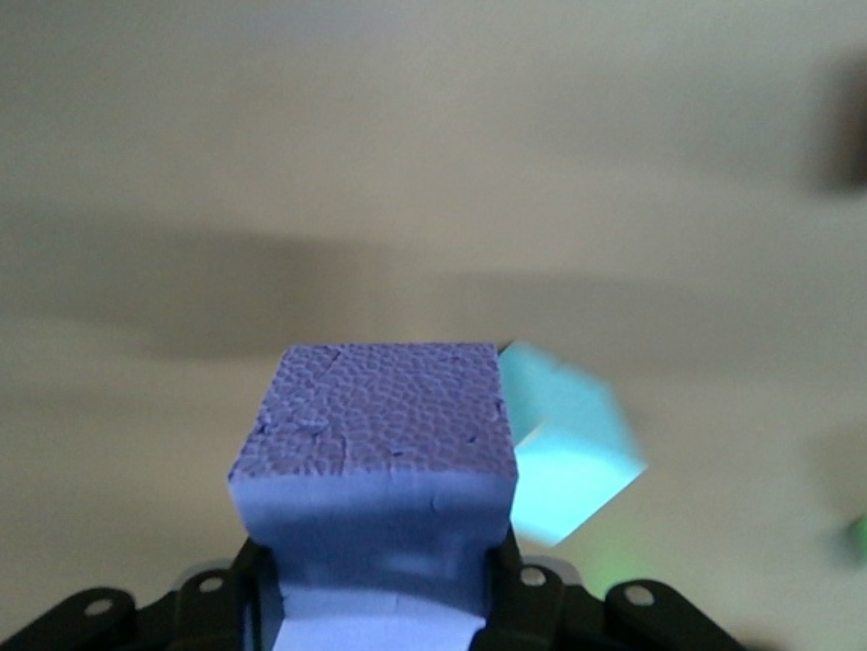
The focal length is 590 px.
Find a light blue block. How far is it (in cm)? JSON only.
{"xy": [578, 456], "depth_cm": 25.8}
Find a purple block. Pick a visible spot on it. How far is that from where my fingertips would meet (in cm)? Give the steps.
Where the fingertips would meet: pixel (387, 521), depth: about 16.4 cm
Purple block: pixel (372, 473), depth: about 12.2 cm
Forward = object depth - fingertip depth = 12.2 - 16.4 = -4.2 cm
Right of the fingertips: about 0.0 cm
Down from the fingertips: about -2.5 cm
Distance = sqrt(forward^2 + right^2 + down^2) = sqrt((-4.2)^2 + 0.0^2 + (-2.5)^2) = 4.9 cm
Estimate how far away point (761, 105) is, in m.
0.234
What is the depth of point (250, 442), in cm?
13.4
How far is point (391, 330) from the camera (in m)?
0.285
